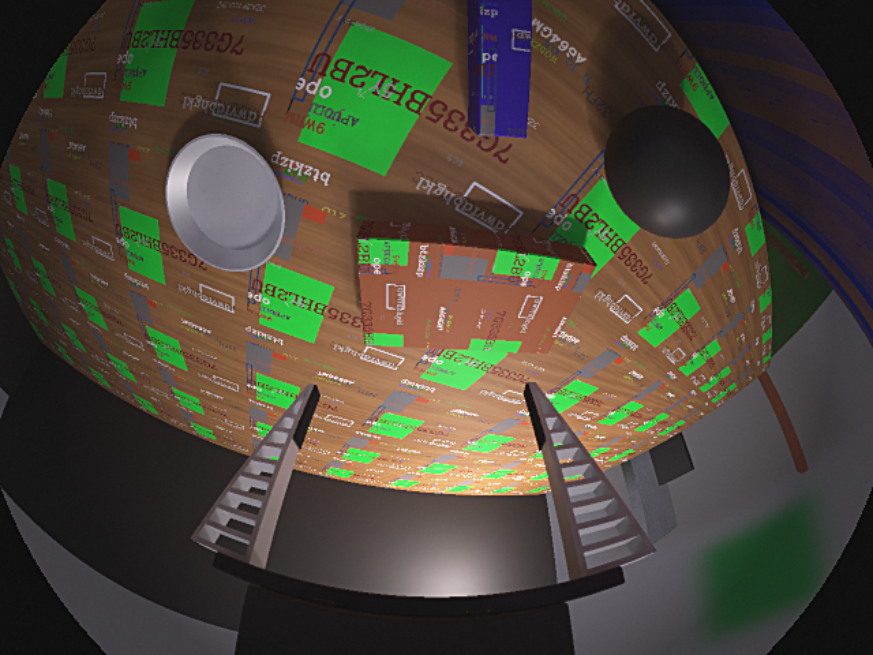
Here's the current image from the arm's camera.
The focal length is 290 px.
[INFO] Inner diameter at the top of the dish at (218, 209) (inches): 3.4 inches
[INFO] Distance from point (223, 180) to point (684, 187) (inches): 8.9 inches
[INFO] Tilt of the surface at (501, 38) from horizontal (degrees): 0 degrees
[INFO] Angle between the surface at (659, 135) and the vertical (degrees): 27 degrees
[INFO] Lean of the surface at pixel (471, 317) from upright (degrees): 90 degrees
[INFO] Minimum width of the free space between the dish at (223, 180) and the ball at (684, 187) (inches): 6.3 inches
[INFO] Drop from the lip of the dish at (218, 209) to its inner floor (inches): 0.5 inches
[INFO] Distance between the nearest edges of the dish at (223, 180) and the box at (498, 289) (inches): 1.7 inches
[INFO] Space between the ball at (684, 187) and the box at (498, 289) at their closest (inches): 1.5 inches
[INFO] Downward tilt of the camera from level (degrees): 43 degrees
